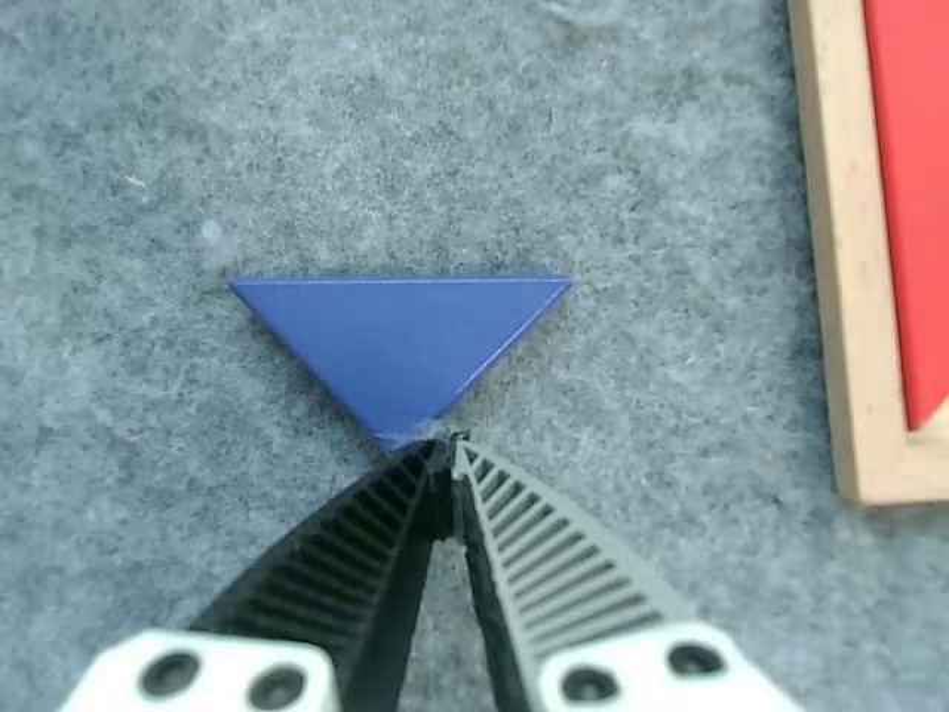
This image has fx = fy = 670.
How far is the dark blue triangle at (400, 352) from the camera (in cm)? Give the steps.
Actual size ≈ 3.1 cm
Endpoints: (400, 276), (401, 445)
Size in the image = sqrt((401 - 400)^2 + (445 - 276)^2) = 169 px
Distance = focal length * actual size / size in the image = 670 * 3.1 / 169 = 12.3 cm
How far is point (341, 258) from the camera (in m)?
0.13
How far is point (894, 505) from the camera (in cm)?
12.2
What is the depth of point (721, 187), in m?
0.13
